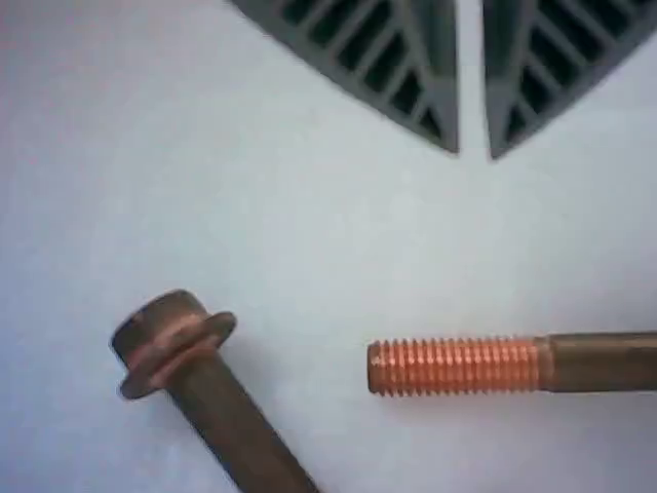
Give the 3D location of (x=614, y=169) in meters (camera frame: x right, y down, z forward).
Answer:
(0.111, -0.026, 0.174)

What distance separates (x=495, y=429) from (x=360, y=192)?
128 millimetres

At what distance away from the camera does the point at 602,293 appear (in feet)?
0.629

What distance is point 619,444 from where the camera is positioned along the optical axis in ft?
0.705

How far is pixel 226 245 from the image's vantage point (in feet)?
0.625

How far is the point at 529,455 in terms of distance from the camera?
21.8 centimetres

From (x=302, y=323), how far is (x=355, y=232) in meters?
0.047

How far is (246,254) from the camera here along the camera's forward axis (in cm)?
19.2

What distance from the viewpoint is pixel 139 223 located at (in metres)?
0.188

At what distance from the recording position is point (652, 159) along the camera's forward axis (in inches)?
6.79

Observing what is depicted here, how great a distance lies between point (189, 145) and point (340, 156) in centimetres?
5.7

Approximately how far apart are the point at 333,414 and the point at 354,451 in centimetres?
2.2

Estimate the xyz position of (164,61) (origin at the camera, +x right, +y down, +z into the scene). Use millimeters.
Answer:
(-54, -64, 167)

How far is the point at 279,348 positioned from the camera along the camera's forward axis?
20.8 centimetres
